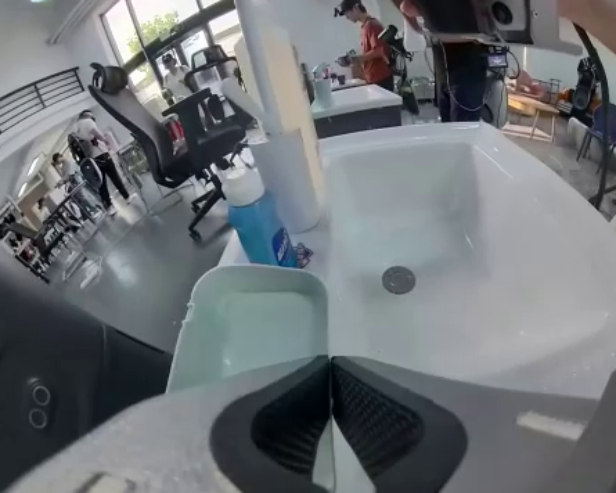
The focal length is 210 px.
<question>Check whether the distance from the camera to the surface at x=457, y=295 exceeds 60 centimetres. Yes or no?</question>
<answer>No.</answer>
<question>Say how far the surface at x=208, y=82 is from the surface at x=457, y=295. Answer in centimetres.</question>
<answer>236.5 centimetres</answer>
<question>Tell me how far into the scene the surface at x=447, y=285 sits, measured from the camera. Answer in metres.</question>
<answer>I'd estimate 0.302 metres.</answer>
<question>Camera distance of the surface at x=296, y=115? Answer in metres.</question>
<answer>0.229 metres, roughly.</answer>
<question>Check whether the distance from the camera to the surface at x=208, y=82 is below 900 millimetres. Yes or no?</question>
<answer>No.</answer>
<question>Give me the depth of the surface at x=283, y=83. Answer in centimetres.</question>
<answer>Close to 20.3 centimetres.</answer>
